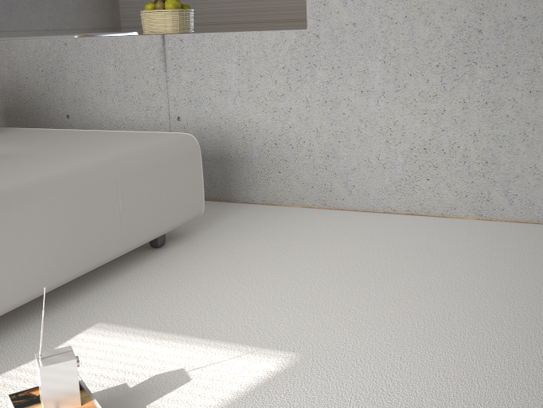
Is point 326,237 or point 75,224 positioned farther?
point 326,237

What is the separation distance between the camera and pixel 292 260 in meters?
3.17

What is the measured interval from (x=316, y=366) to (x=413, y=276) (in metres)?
0.86

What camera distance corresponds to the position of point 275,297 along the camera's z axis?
9.07 ft

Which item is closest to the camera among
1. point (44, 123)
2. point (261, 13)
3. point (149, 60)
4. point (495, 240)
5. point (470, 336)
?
point (470, 336)

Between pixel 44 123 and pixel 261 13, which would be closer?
pixel 44 123

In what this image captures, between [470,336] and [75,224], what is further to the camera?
[75,224]

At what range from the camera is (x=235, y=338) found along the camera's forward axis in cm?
243

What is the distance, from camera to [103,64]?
14.6 ft

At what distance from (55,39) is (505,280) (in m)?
3.24

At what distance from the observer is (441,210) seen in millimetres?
3745

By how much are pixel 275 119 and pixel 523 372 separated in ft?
7.55

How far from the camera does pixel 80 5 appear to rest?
27.8 ft

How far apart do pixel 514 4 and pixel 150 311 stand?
2228 mm

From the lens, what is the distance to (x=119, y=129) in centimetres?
453

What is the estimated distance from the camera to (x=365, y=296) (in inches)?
107

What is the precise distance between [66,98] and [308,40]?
5.78ft

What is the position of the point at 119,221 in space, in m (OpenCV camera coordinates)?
(-0.64, 0.07, 3.01)

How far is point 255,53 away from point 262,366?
7.30ft

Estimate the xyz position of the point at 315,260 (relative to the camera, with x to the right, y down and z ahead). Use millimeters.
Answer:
(199, 249, 3168)

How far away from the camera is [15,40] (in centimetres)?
472

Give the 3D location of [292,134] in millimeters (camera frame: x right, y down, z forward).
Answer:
(121, -399, 4009)

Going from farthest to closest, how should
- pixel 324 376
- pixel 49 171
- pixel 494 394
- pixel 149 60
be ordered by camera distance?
pixel 149 60 > pixel 49 171 > pixel 324 376 > pixel 494 394
